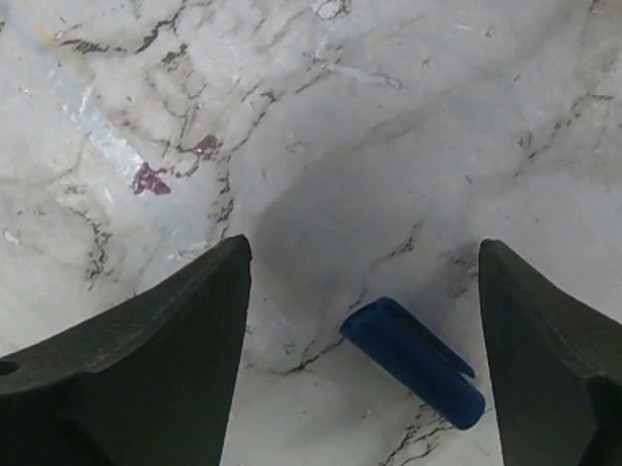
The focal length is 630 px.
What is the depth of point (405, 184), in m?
0.156
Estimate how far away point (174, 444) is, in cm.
9.7
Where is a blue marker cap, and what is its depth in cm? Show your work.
Pixel: (381, 328)
Edges: (358, 309), (483, 411)
Apparent span = sqrt((483 - 358)^2 + (411 - 309)^2) = 161 px
Actual span: about 4.3 cm
Distance from the camera = focal length * actual span / apparent span = 630 * 4.3 / 161 = 16.8 cm
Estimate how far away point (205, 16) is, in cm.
14.6
